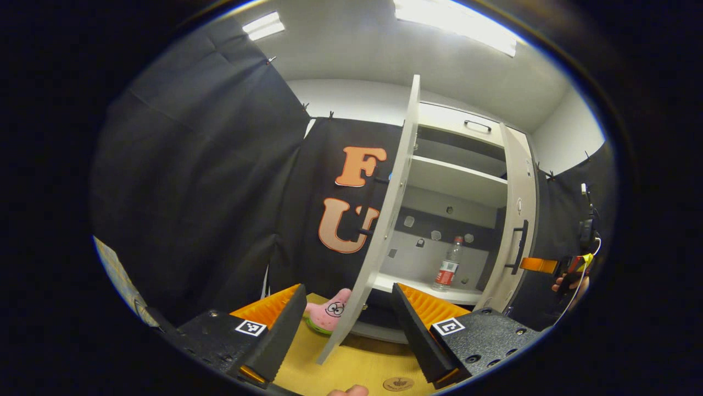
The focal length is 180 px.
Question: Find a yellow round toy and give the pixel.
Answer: I can't see the yellow round toy here.

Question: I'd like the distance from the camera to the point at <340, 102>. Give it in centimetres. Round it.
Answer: About 136 centimeters from the camera.

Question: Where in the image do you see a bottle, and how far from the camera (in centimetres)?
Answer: <448, 265>, 48 centimeters

